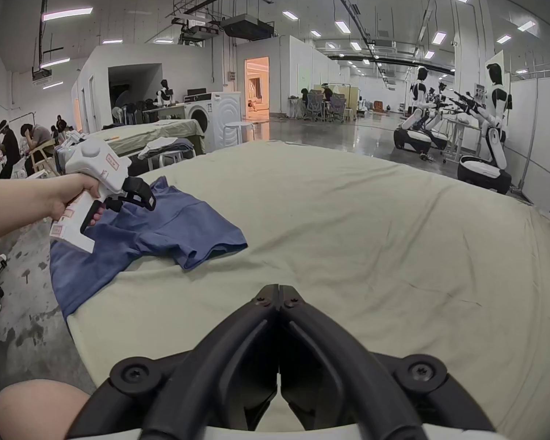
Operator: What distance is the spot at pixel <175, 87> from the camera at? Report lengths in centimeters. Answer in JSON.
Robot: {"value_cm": 561}
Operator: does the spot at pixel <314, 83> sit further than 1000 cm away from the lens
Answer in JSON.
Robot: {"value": false}
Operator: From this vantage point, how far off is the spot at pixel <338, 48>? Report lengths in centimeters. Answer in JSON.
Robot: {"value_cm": 603}
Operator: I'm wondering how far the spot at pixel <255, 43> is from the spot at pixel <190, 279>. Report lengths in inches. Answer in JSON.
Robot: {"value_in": 345}
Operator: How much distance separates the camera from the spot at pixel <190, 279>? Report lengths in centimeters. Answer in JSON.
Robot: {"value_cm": 29}
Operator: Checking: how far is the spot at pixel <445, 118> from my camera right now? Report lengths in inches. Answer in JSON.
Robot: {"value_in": 117}
